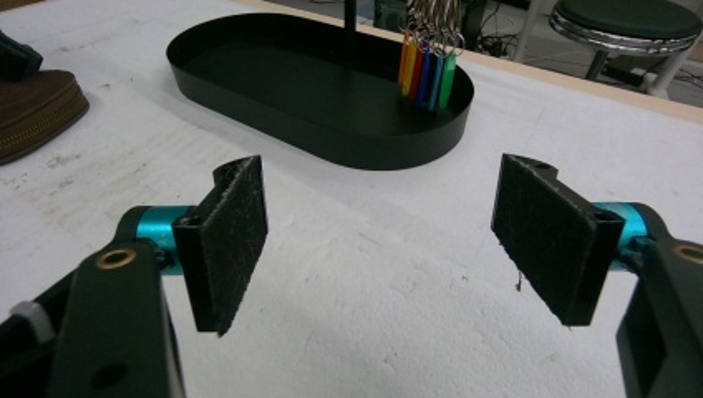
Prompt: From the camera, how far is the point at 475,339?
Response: 0.173 metres.

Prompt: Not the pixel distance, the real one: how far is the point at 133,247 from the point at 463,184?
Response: 0.216 metres.

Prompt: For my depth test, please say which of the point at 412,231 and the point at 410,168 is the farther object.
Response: The point at 410,168.

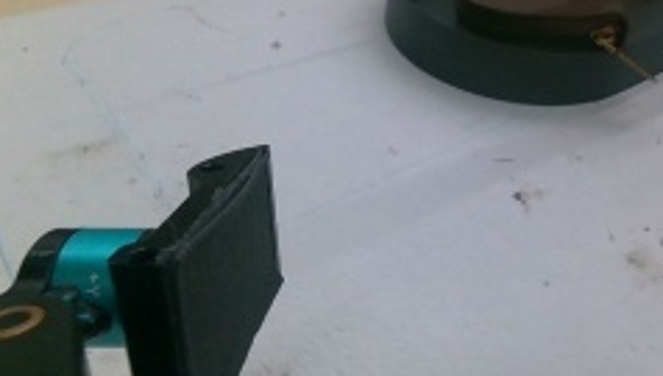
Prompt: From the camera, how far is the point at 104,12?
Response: 0.350 metres.

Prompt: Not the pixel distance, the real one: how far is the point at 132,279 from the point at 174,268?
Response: 0.005 metres.

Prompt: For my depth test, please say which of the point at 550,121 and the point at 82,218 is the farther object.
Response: The point at 550,121.

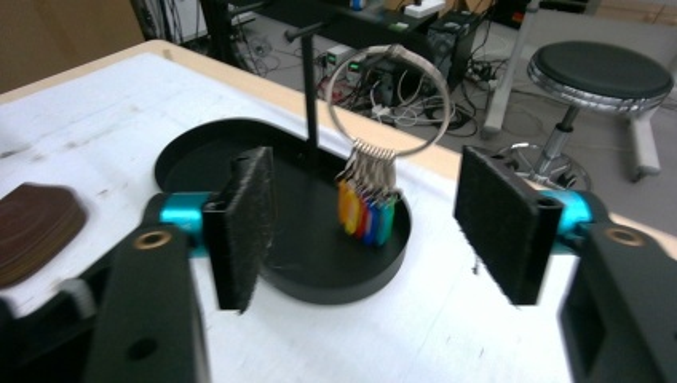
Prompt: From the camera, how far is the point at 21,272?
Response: 0.301 metres.

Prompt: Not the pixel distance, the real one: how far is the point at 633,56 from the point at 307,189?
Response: 1.022 metres.

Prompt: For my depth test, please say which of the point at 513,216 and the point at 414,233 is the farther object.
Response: The point at 414,233.

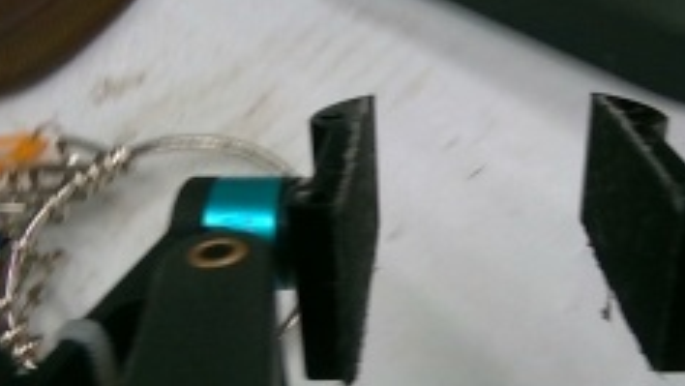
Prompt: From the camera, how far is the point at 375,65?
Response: 0.233 metres.

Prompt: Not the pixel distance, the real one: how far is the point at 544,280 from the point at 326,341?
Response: 0.098 metres.

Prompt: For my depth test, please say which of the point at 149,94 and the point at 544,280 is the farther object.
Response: The point at 149,94.

